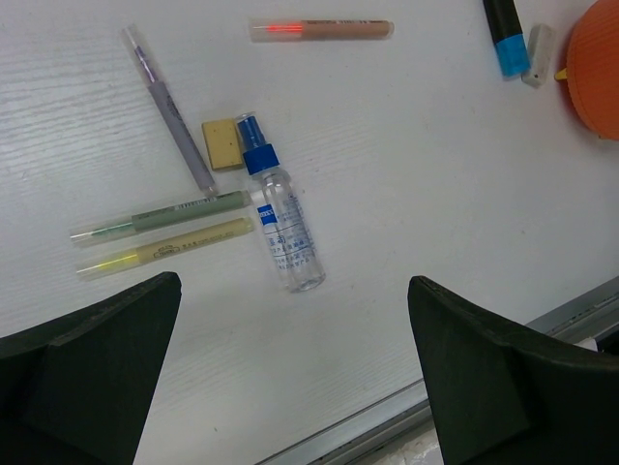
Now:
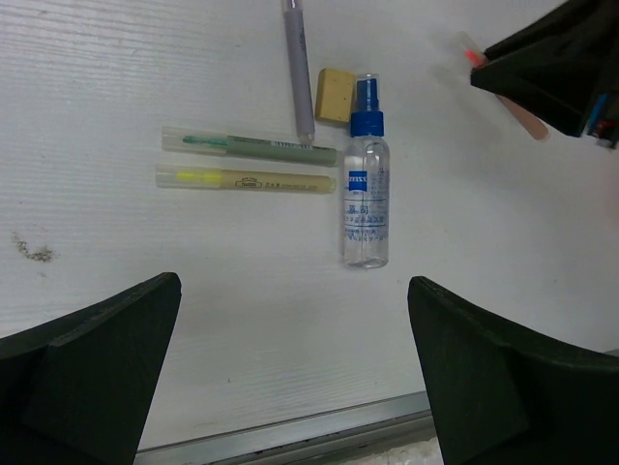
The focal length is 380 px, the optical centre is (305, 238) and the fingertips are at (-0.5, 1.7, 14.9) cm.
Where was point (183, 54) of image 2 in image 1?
[68, 159]
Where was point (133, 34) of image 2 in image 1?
[17, 159]
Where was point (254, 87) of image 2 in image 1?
[144, 164]
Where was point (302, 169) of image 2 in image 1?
[214, 220]
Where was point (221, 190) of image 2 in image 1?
[144, 265]
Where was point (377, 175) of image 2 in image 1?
[289, 200]
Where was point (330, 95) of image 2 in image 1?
[215, 145]
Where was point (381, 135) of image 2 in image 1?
[276, 164]
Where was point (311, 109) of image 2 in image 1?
[204, 164]
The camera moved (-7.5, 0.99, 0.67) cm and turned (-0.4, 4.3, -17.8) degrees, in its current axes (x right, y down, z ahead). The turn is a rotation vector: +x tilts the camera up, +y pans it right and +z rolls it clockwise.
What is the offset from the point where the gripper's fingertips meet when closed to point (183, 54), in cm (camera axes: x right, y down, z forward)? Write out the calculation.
In image 1: (68, 159)
Lens distortion: small
Corrected for the turn = (68, 159) rotated by (0.4, -4.3, 17.8) degrees = (65, 76)
Parallax in x = 65 - 183 = -118 px
Pixels from centre = 65 - 305 = -240 px
Depth = (focal length × move right - pixels from centre × move ahead) / parallax = (380 × (-7.5) - (-240) × 0.67) / (-118) = (-2850 - (-160.8)) / (-118) = -2689.2 / (-118) = 22.8 cm
Right of the camera = (x - centre x) × depth / focal length = (183 - 305) × 22.8 / 380 = -7.3 cm
Down from the camera = (y - centre y) × depth / focal length = (54 - 238) × 22.8 / 380 = -11.0 cm
Offset = (right, down, depth) - fingertips = (-7.3, -11.0, 22.8) - (-0.5, 1.7, 14.9) = (-6.8, -12.7, 7.9) cm
Would the fingertips close on that exact spot? no
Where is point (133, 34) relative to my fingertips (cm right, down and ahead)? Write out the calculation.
In image 1: (17, 159)
Lens distortion: small
Corrected for the turn = (17, 159) rotated by (0.4, -4.3, 17.8) degrees = (11, 57)
Parallax in x = 11 - 133 = -122 px
Pixels from centre = 11 - 305 = -294 px
Depth = (focal length × move right - pixels from centre × move ahead) / parallax = (380 × (-7.5) - (-294) × 0.67) / (-122) = (-2850 - (-196.98)) / (-122) = -2653.02 / (-122) = 21.7 cm
Right of the camera ≈ -10.0 cm
Down from the camera ≈ -11.8 cm
Offset = (right, down, depth) - fingertips = (-10.0, -11.8, 21.7) - (-0.5, 1.7, 14.9) = (-9.5, -13.5, 6.8) cm
Would the fingertips close on that exact spot? no
